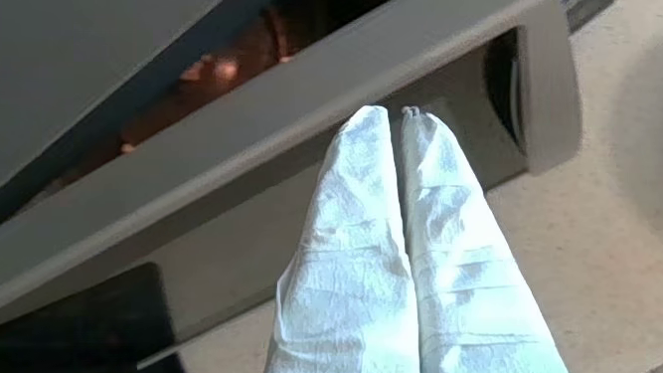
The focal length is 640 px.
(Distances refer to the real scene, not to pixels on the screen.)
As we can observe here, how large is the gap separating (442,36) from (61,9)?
0.169 m

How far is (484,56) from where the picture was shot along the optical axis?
234 millimetres

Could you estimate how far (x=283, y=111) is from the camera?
9.23 inches

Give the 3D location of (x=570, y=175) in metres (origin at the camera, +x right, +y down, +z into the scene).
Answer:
(0.177, -0.008, 0.473)

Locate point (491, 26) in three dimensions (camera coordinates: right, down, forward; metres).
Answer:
(0.055, -0.055, 0.216)

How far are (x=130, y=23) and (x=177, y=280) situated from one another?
0.481 ft

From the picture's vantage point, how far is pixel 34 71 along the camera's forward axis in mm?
275

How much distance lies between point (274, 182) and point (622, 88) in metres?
0.324

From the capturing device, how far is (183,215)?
0.852ft

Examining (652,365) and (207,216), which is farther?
(652,365)

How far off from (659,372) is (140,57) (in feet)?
1.296

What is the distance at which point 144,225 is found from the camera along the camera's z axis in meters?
0.253

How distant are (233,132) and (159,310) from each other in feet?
0.639

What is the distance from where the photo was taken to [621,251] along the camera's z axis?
45.5cm

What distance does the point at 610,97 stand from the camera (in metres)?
0.473

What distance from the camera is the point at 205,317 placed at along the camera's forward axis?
473 mm

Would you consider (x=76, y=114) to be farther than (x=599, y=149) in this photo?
No

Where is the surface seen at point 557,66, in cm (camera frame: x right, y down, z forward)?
(9.6, -5.1, 27.0)

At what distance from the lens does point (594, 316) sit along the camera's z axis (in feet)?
1.488

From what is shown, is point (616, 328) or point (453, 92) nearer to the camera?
point (453, 92)

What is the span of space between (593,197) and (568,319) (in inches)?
3.55
